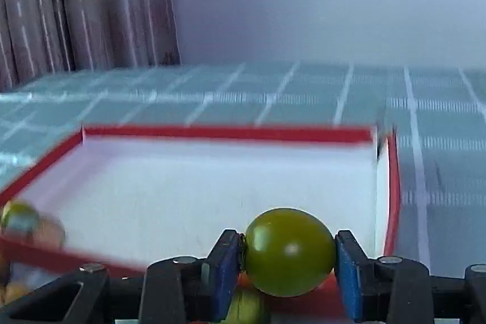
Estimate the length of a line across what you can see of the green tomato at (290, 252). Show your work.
Actual size ≈ 2.8 cm
Edges: (290, 208), (290, 296)
Apparent size = 296 - 208 = 88 px
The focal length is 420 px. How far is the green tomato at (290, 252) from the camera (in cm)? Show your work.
Distance from the camera = focal length × actual size / apparent size = 420 × 2.8 / 88 = 13.4 cm
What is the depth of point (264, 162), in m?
0.39
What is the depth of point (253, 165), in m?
0.39
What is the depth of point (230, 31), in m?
1.34
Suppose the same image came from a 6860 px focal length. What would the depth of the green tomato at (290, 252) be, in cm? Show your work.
Distance from the camera = focal length × actual size / apparent size = 6860 × 2.8 / 88 = 218.3 cm
